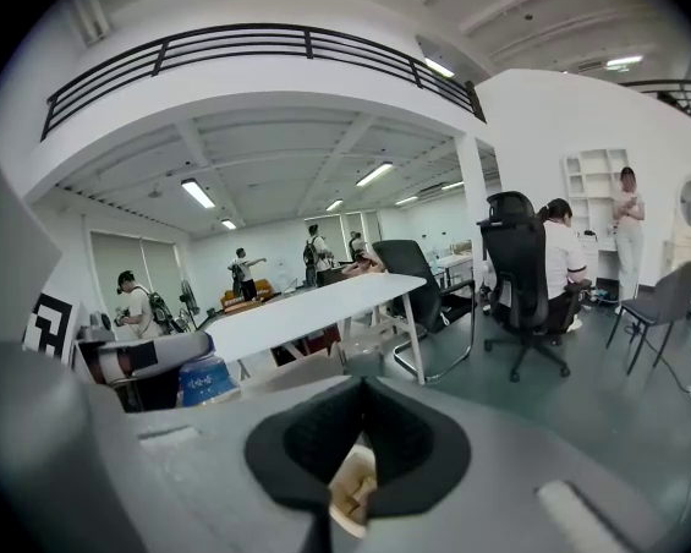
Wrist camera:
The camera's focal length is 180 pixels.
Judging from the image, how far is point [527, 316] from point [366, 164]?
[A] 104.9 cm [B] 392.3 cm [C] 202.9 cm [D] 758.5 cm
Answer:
B
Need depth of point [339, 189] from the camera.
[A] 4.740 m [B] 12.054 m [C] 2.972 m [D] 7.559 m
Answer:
A
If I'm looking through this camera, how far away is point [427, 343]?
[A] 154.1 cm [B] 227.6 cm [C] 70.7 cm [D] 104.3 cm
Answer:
A
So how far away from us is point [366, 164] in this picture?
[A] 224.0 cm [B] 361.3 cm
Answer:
B
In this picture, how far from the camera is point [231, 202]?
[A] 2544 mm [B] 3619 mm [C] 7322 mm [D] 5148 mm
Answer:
B
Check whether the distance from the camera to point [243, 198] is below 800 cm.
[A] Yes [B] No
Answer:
A
